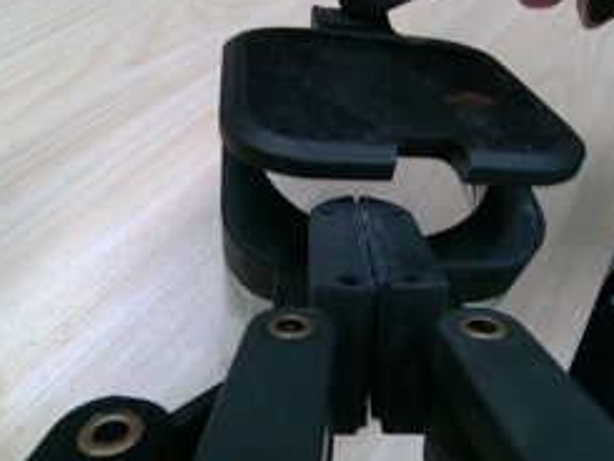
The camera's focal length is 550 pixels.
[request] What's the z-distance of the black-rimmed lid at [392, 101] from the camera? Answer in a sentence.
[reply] Relative to the camera, the black-rimmed lid at [392, 101] sits at a depth of 130 mm.
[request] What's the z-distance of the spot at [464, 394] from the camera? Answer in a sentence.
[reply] Relative to the camera, the spot at [464, 394] sits at a depth of 65 mm.
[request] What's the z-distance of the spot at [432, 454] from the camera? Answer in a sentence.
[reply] Relative to the camera, the spot at [432, 454] sits at a depth of 80 mm.
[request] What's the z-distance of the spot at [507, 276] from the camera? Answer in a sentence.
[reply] Relative to the camera, the spot at [507, 276] sits at a depth of 135 mm.
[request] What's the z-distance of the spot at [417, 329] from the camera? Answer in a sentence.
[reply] Relative to the camera, the spot at [417, 329] sits at a depth of 81 mm.
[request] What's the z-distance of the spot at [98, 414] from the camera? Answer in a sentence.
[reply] Relative to the camera, the spot at [98, 414] sits at a depth of 61 mm.
